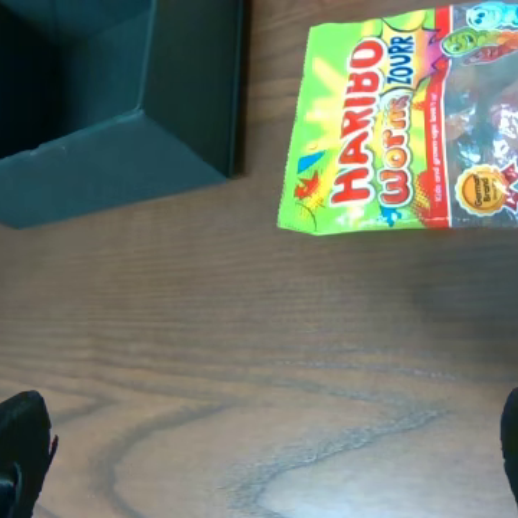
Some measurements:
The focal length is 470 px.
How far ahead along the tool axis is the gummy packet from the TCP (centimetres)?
16.0 centimetres
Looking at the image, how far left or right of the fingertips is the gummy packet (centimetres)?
10.8 centimetres to the right
